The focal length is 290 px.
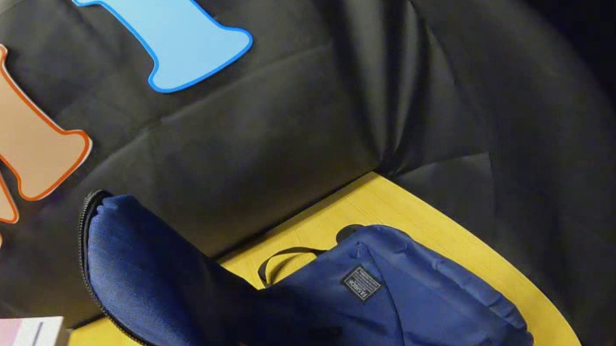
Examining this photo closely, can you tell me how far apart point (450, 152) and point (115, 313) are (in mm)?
685

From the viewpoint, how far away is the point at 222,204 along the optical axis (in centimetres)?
42.0

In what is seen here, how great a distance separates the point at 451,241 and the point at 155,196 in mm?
460

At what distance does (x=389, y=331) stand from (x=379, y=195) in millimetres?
335

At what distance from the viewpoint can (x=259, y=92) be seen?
0.381 meters

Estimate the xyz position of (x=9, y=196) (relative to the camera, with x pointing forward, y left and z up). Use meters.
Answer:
(0.226, 0.425, -0.008)

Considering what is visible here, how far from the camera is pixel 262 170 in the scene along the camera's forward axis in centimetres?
43.0

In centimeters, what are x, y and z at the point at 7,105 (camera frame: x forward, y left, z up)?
(20.0, 38.1, 14.6)

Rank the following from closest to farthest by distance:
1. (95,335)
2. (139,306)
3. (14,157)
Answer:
1. (139,306)
2. (14,157)
3. (95,335)

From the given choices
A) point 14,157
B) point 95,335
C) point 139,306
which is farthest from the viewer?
point 95,335

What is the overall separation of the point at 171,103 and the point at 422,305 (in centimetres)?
40.8

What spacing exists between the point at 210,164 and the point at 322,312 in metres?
0.273

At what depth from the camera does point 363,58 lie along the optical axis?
440 mm

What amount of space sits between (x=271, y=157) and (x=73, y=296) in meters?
0.491

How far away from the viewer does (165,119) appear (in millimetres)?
332

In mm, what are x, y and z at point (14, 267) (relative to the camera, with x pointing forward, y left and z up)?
(248, 502, -159)

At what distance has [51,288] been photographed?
30.6cm

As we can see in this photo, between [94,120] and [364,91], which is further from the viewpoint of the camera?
[364,91]

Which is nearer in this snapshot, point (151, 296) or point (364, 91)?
point (151, 296)

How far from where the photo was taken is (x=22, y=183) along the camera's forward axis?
0.238m

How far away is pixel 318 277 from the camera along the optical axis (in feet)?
1.021

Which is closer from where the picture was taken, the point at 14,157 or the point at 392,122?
the point at 14,157

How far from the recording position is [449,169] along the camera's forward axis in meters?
0.584
